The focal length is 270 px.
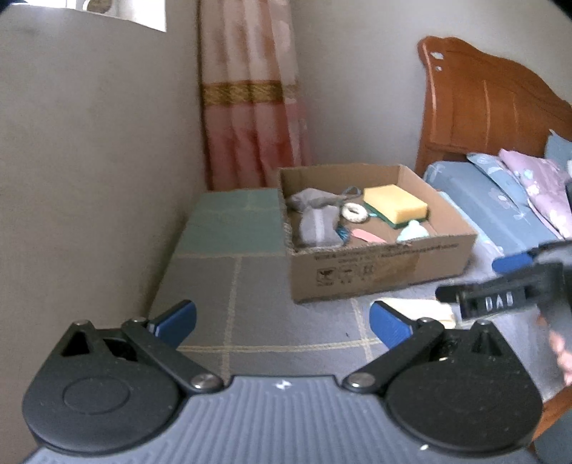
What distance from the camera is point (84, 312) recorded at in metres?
0.19

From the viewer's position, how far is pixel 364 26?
843 mm

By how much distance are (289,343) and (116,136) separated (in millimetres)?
313

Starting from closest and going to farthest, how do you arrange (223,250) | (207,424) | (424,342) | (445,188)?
(207,424) → (424,342) → (223,250) → (445,188)

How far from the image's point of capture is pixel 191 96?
57.4cm

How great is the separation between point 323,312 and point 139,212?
0.896 ft

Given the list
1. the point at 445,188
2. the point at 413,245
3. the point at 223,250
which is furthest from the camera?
the point at 445,188

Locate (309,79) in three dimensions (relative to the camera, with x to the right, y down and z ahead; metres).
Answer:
(0.113, -0.695, 0.991)

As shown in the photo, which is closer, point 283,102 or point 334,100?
point 283,102

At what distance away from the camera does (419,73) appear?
96.1 cm

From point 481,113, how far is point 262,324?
54.02 inches

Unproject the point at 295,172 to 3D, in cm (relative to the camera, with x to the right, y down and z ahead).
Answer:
(2.1, -12.3, 47.3)

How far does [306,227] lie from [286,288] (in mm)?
89

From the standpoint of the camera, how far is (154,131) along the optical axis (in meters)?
0.37

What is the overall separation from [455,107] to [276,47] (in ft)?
2.83

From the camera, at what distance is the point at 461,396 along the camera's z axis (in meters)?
0.04

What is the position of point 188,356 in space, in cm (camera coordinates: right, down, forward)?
(-10.1, 12.4, 25.2)

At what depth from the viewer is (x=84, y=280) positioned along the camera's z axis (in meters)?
0.20

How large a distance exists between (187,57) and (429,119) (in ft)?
3.31

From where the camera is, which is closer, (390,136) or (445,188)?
(445,188)

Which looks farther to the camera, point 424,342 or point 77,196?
point 77,196

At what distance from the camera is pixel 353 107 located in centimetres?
107.6

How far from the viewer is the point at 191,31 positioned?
502 millimetres
